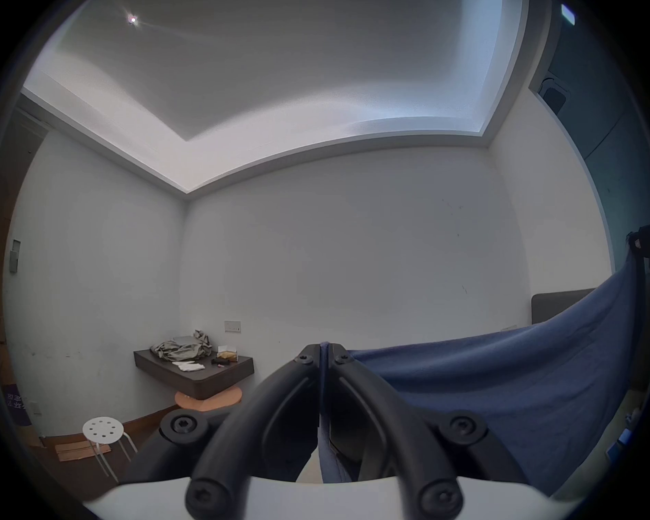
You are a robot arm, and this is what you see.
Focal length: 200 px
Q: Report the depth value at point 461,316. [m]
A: 1.097 m.
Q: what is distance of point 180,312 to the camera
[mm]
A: 1626 mm.
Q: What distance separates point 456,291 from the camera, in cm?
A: 113.8 cm.
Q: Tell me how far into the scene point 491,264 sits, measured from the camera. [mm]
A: 1098 mm.
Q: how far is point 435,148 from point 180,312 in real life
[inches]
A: 114.7 in.
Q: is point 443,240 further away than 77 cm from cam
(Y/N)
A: Y.
